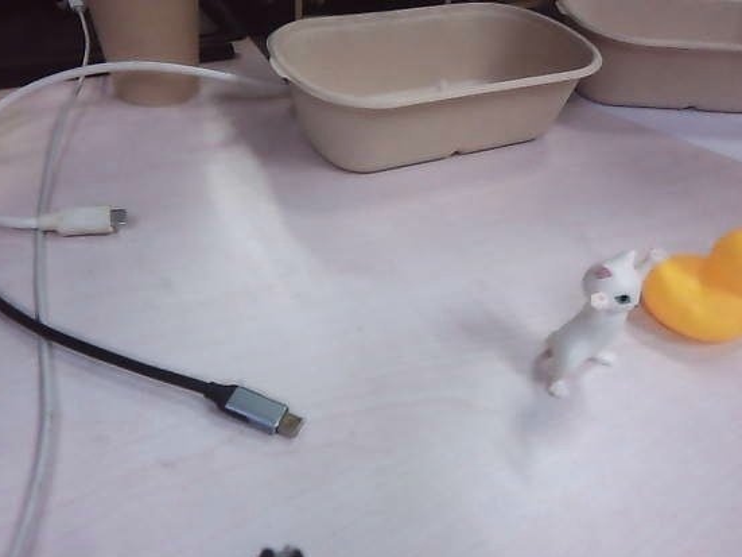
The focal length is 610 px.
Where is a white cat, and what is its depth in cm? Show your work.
Location: (612, 282)
Edge pixels: (558, 397), (628, 251)
Size in pixels = sqrt((628 - 558)^2 + (397 - 251)^2) = 162 px
Real size: about 6.0 cm
Distance from the camera = focal length * real size / size in pixels = 610 * 6.0 / 162 = 22.6 cm
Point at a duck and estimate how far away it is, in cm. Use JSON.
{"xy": [704, 297], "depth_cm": 24.8}
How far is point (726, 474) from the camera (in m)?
0.21
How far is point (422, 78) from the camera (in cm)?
40.6
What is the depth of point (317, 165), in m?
0.34
